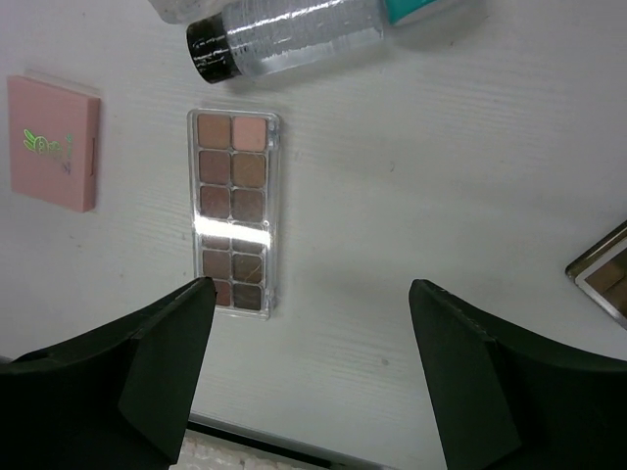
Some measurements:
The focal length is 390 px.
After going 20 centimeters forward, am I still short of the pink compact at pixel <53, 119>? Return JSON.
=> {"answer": false}
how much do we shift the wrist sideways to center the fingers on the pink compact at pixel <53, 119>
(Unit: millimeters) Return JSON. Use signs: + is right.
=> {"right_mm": -155}
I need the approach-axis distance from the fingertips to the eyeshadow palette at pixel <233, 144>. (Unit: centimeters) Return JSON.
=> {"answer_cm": 10.1}
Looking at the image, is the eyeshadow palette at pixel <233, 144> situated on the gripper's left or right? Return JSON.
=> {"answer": "left"}
